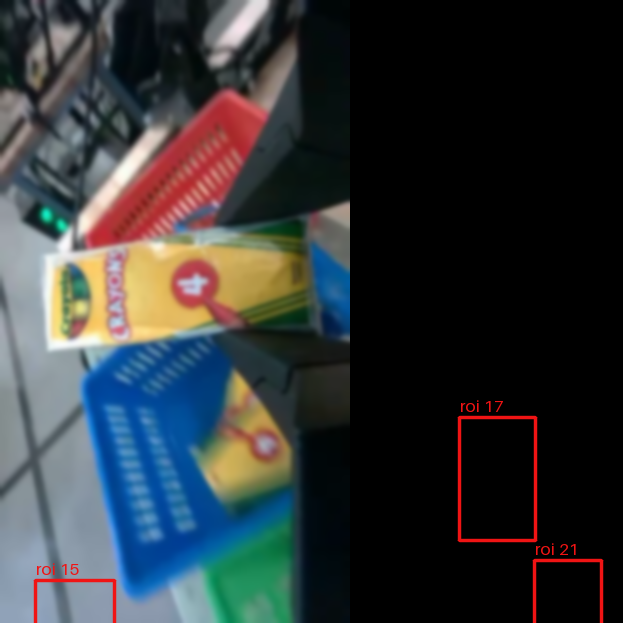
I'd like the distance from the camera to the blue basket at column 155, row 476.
17.7 cm.

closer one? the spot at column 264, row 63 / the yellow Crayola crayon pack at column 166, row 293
The yellow Crayola crayon pack at column 166, row 293.

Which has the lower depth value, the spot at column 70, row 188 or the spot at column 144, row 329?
The spot at column 144, row 329.

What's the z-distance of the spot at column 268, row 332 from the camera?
9.3 cm.

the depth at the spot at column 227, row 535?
11.5 cm.

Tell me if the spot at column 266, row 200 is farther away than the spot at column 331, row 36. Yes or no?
Yes.

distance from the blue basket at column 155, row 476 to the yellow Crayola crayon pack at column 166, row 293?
12.8 cm.

